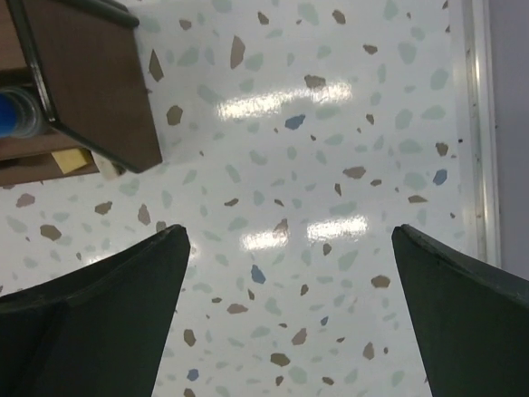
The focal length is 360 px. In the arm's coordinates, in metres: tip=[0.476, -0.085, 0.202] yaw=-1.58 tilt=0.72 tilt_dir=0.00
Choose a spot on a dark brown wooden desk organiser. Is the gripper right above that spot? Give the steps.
Dark brown wooden desk organiser: at (64, 38)
Spot straight below the gripper: (294, 175)
Gap right in the picture ≈ -0.136 m
Gap up in the picture ≈ 0.097 m
Picture right, in the arm's axes = (cos(yaw), sin(yaw)) = (cos(-1.58), sin(-1.58)) = (-0.009, -1.000)
Picture up, in the arm's axes = (-sin(yaw), cos(yaw)) = (1.000, -0.009)
Move = gap right × picture right + gap up × picture up = -0.136 × (-0.009, -1.000) + 0.097 × (1.000, -0.009) = (0.098, 0.135) m
Target = tip + move = (0.476, -0.085) + (0.098, 0.135) = (0.574, 0.050) m
Length of the move = √(0.098² + 0.135²) = 0.167 m
Lined up (within 0.02 m)? 0.167 ≥ 0.02, so no
